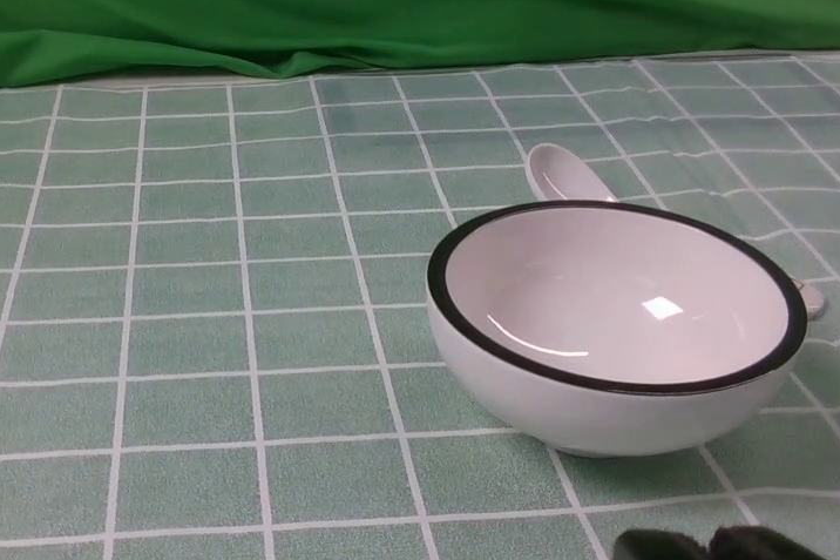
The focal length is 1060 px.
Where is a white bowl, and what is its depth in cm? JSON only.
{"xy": [615, 319], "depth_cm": 36.3}
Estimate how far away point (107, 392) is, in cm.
37.9
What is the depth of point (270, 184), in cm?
50.9
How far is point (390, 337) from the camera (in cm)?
40.3
